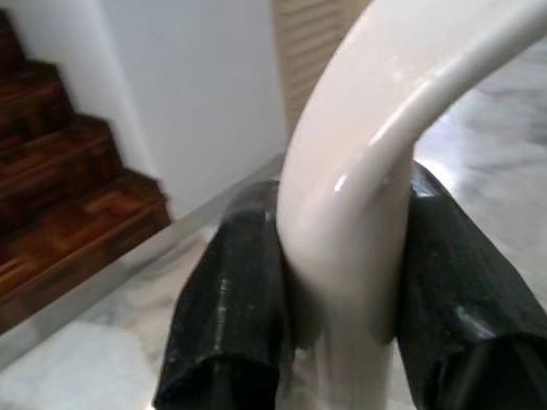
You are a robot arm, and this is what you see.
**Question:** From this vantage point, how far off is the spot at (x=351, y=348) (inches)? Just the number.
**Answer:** 2.9

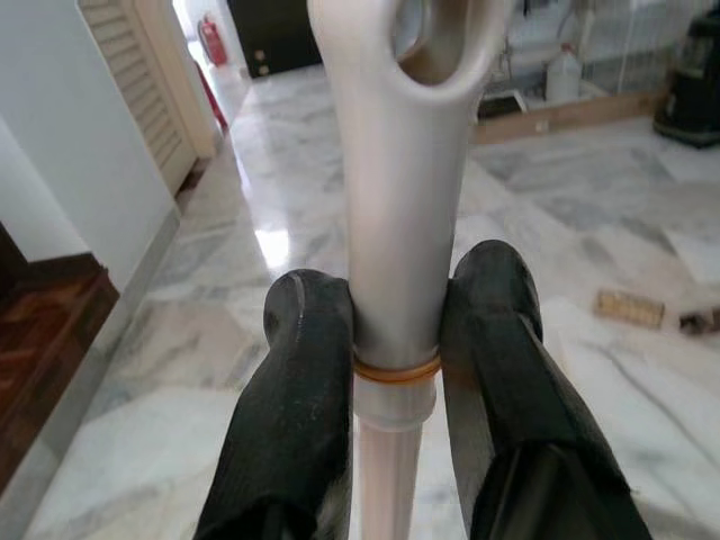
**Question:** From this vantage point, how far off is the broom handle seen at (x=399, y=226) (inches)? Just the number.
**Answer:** 3.2

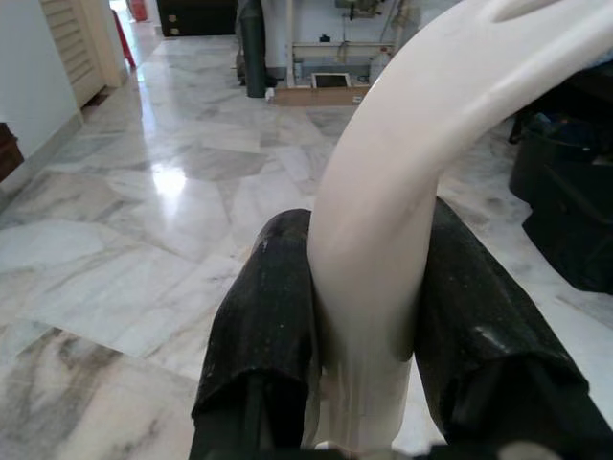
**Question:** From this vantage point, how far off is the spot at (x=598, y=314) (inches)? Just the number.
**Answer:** 41.7

